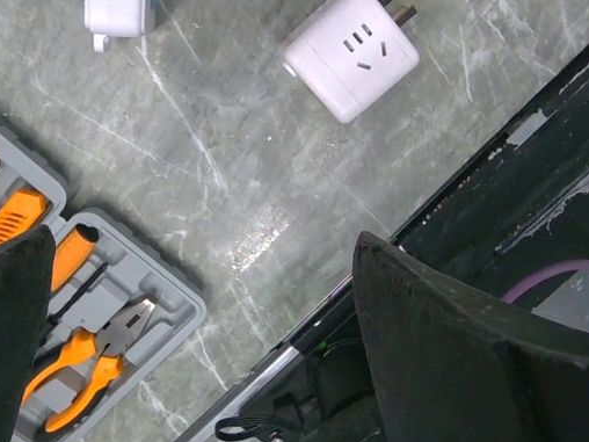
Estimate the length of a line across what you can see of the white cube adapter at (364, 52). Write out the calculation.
Real size ≈ 6.0 cm
Endpoints: (323, 4), (393, 85)
Size in the image = sqrt((393 - 323)^2 + (85 - 4)^2) = 107 px
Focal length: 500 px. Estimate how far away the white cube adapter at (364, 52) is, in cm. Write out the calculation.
Distance = focal length * real size / size in the image = 500 * 6.0 / 107 = 28.0 cm
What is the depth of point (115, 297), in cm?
36.7
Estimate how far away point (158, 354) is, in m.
0.374
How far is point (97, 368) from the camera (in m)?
0.377
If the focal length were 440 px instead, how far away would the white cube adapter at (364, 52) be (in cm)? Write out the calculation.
Distance = focal length * real size / size in the image = 440 * 6.0 / 107 = 24.7 cm
